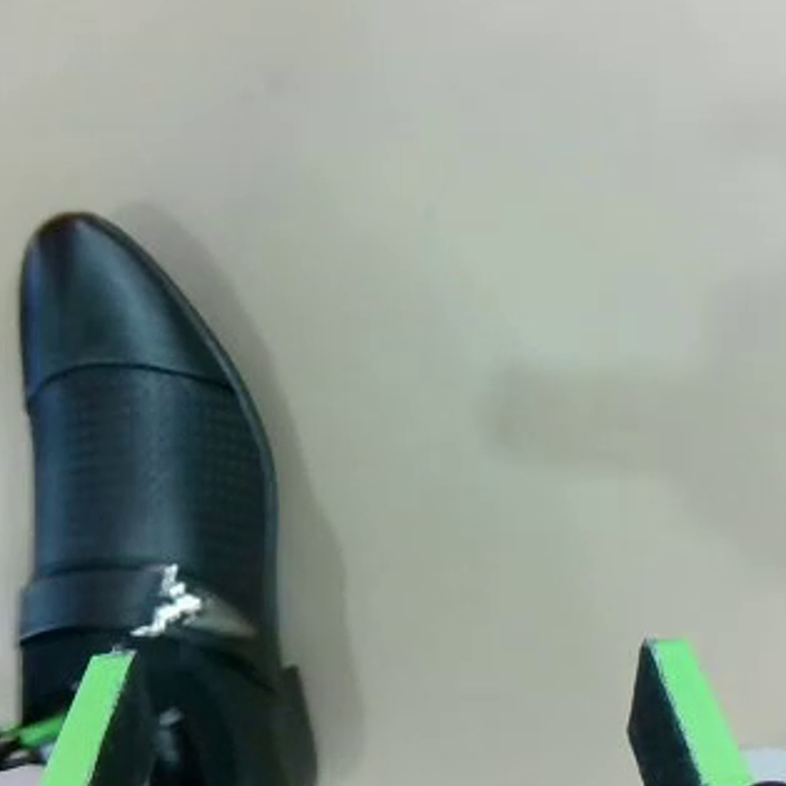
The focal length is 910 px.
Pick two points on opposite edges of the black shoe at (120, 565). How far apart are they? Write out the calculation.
Actual size ≈ 10.0 cm
Endpoints: (27, 579), (274, 542)
Size in the image = √((274 − 27)² + (579 − 542)²) = 250 px
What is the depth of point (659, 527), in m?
0.339
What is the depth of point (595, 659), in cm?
35.3
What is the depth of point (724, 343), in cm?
32.3
